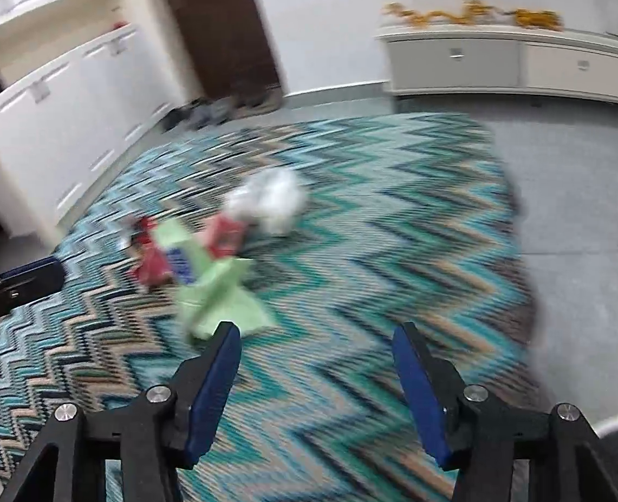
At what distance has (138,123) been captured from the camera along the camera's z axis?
6.752ft

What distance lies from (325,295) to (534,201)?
3.137 feet

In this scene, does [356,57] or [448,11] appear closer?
[448,11]

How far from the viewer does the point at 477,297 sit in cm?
19.6

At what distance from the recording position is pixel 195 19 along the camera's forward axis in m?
2.00

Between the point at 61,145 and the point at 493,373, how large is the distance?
2.15 m

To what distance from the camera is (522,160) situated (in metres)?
1.01

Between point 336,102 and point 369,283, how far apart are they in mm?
1718

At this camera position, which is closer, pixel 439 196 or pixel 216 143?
pixel 439 196

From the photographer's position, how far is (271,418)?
0.587 ft

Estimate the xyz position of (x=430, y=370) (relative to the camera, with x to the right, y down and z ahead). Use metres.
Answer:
(0.034, 0.034, 0.085)

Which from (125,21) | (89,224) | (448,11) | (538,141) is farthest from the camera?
(125,21)

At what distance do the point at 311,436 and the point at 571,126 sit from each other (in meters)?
1.64

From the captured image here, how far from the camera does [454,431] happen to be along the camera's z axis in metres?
0.07

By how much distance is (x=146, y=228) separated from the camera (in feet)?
1.09

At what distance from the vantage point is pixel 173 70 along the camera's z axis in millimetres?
2153

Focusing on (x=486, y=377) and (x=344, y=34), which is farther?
(x=344, y=34)

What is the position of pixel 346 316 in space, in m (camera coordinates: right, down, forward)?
(0.025, 0.044, 0.218)

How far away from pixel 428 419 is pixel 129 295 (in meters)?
0.30

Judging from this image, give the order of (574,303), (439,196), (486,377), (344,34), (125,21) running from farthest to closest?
(125,21) → (344,34) → (574,303) → (439,196) → (486,377)

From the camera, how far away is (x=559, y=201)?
32.79 inches

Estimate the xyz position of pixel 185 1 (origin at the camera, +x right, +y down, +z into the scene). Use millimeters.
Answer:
(-961, -1898, 1894)

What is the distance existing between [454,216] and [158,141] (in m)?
2.40
